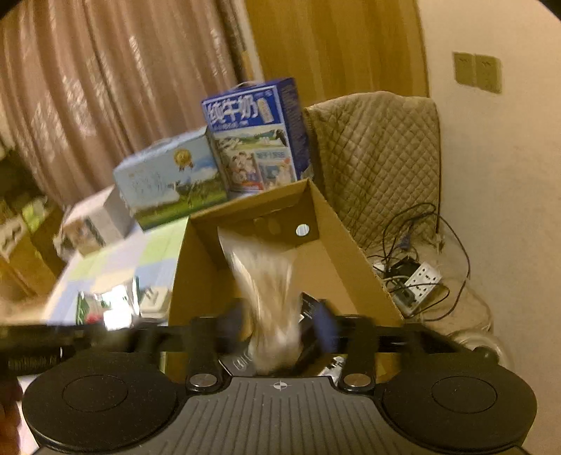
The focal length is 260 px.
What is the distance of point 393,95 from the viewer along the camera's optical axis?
0.606 metres

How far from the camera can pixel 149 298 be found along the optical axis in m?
0.432

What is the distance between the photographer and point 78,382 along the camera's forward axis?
0.044m

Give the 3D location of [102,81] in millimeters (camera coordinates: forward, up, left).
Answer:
(1051, 939, 1021)

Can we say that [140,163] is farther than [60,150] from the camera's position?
No

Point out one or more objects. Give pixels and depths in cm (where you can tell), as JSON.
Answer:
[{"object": "power strip", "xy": [417, 283], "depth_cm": 64.3}, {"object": "quilted chair", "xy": [378, 157], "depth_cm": 68.7}, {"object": "box", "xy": [350, 252]}]

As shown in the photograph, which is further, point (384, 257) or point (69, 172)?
point (69, 172)

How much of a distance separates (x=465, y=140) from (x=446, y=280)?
0.425 metres

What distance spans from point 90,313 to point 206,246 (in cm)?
30.4

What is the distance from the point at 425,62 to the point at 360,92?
258 mm

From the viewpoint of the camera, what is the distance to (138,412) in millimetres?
41

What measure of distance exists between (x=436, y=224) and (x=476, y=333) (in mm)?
512

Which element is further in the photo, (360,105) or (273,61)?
(360,105)

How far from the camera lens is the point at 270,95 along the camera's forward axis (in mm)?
493

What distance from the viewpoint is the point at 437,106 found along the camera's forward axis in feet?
2.024

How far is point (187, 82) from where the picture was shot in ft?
3.979

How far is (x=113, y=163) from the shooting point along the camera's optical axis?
4.607ft

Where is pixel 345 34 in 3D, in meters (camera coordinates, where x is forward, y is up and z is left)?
(0.523, 0.560, -0.180)
